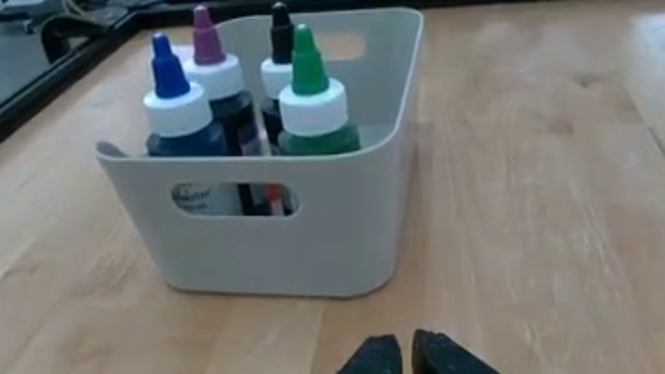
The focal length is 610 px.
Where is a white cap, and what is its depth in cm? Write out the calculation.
Location: (312, 114)
Edge pixels: (282, 114), (345, 103)
Size in pixels = √((345 − 282)² + (114 − 103)²) = 64 px
Physical size ≈ 2.5 cm
Distance = focal length × physical size / size in pixels = 610 × 2.5 / 64 = 23.8 cm
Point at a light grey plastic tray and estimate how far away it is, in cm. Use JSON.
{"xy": [315, 253], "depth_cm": 27.1}
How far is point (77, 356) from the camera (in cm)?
28.0
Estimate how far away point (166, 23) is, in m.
0.712
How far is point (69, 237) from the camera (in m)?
0.364
